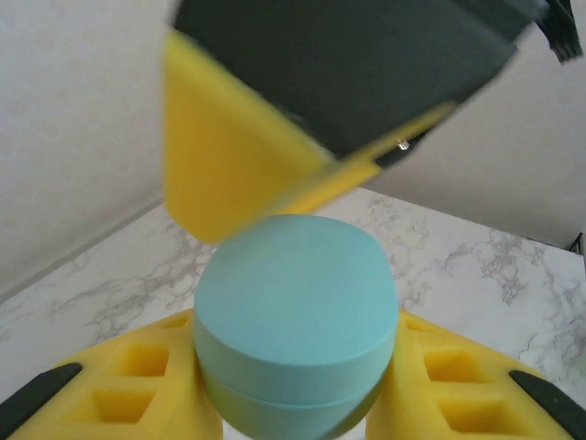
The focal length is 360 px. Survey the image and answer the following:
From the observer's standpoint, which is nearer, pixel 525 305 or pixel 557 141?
pixel 525 305

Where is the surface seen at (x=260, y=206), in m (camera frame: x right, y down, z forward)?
(-0.005, -0.002, 0.065)

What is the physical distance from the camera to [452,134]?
0.674m

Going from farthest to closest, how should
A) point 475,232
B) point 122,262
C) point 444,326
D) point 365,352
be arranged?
point 475,232
point 122,262
point 444,326
point 365,352

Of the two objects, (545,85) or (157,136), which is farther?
(157,136)

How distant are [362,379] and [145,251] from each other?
580 millimetres

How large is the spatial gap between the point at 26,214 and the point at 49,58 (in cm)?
22.1

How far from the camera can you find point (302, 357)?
0.191 ft

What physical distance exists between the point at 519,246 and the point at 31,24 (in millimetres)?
792

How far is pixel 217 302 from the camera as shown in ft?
0.231

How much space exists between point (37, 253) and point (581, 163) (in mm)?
888

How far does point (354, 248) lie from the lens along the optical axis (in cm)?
8.6

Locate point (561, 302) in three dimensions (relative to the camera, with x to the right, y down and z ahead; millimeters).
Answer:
(389, 119, 509)

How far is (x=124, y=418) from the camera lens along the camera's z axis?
6.1 centimetres

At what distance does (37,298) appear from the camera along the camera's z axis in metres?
0.501

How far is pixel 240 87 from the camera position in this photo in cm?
5.7

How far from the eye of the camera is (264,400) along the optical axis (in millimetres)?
60

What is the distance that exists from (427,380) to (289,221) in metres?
0.047

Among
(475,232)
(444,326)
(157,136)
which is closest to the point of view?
(444,326)

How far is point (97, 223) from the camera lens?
0.631 metres

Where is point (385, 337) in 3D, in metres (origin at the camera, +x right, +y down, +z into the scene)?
(0.018, 0.022, 0.066)

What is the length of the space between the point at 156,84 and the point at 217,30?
66.0cm
